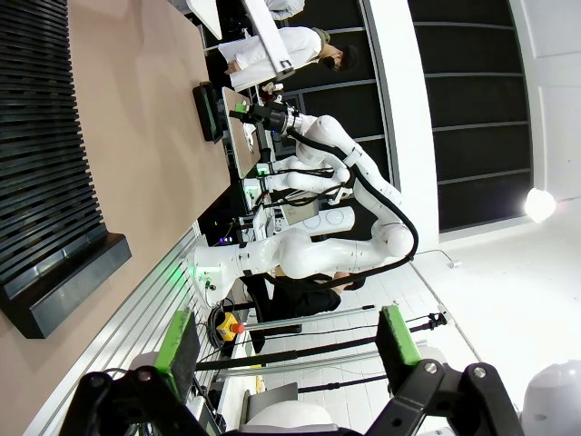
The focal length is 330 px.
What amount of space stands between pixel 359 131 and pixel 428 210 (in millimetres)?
1663

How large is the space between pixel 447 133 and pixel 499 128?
1048 millimetres

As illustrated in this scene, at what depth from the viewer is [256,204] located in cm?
229.2

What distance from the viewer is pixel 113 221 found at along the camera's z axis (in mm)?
405

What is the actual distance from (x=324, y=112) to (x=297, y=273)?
4.225 meters

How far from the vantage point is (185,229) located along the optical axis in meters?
0.674

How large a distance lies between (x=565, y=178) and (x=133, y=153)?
585.7 centimetres

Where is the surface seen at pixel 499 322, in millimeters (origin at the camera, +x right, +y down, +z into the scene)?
(2344, 1118, 3045)

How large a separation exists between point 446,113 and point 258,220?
3.907 metres

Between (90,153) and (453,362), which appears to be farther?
(453,362)

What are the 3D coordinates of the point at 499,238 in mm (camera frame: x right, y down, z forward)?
(3554, 263, 4802)

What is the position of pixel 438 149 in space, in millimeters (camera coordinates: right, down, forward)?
(2356, -1172, 4804)

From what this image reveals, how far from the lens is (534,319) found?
9.484ft

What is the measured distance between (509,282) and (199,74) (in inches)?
172.64

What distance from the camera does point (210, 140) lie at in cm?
93.2

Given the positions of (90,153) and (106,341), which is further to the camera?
(106,341)

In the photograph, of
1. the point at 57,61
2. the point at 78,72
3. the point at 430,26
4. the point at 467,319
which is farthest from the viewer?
the point at 430,26

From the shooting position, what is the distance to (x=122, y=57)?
0.458 m

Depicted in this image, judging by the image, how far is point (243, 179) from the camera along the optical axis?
2.115 m

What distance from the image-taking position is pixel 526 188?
4.945 meters

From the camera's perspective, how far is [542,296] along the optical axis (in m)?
3.168

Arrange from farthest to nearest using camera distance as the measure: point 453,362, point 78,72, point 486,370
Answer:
point 453,362 → point 78,72 → point 486,370

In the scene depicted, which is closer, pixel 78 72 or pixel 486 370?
pixel 486 370
